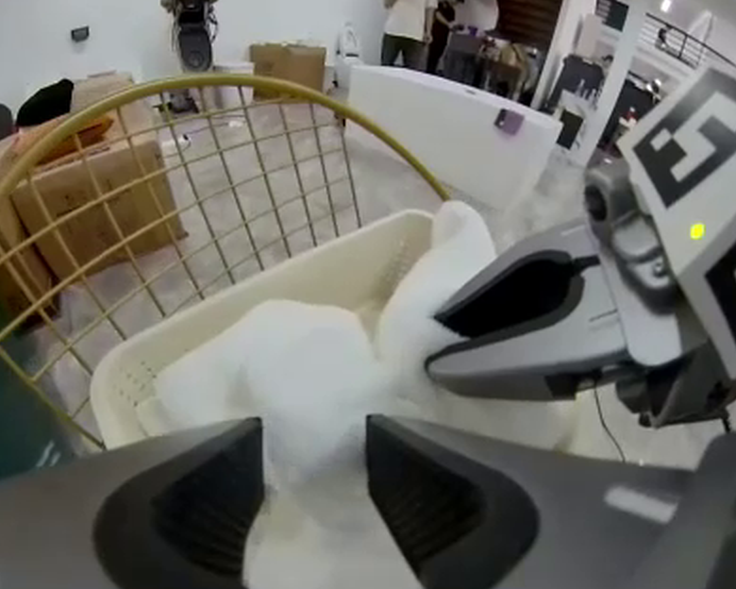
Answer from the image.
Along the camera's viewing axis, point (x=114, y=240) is 2.6 ft out.
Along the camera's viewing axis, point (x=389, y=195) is 5.1 ft out.
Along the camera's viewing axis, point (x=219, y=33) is 7.0 ft out.
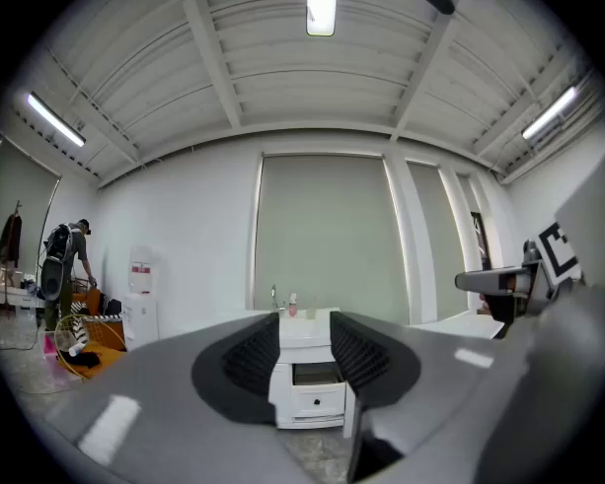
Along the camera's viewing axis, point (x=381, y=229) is 4.6 ft out.
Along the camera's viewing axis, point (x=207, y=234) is 4.2 ft out.
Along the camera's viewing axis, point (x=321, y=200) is 4.9 ft out.
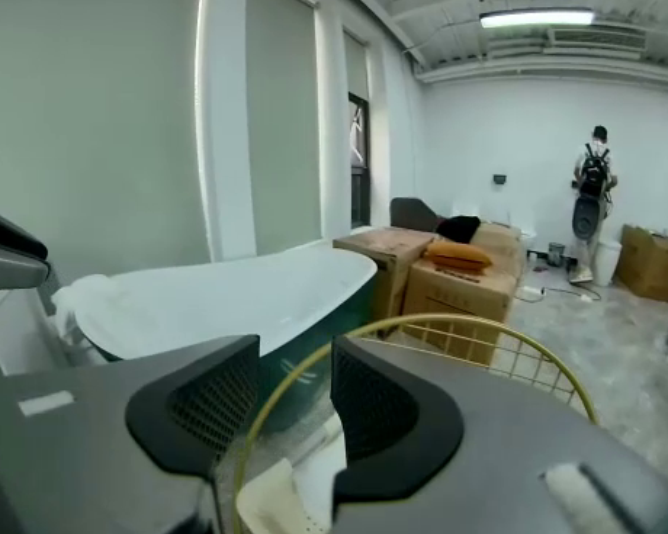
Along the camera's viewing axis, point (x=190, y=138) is 2.7 ft out.
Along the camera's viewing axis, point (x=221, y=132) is 2.7 ft out.
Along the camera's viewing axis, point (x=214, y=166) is 2.8 ft out.
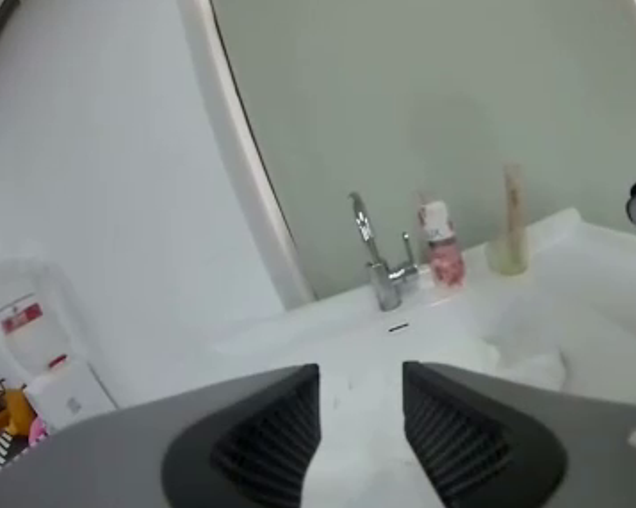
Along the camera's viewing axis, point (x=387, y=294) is 1.7 ft out.
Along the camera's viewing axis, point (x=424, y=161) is 2.1 ft out.
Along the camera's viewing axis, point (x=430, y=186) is 2.2 ft out.
